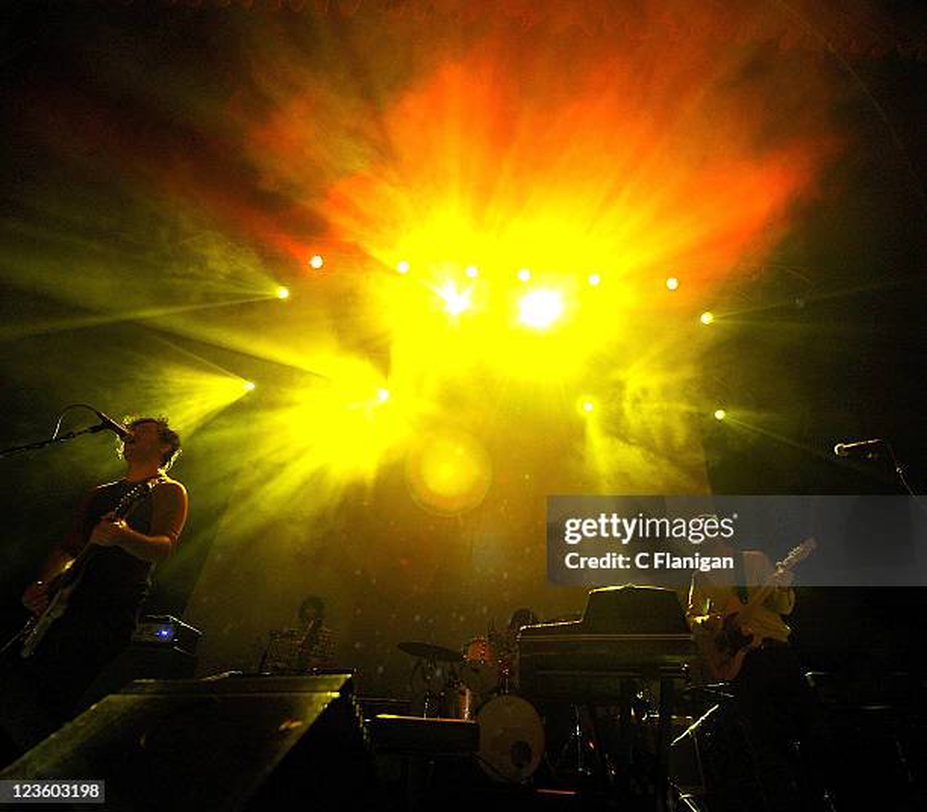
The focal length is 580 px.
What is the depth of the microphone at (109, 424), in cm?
308.6
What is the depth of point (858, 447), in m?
3.795
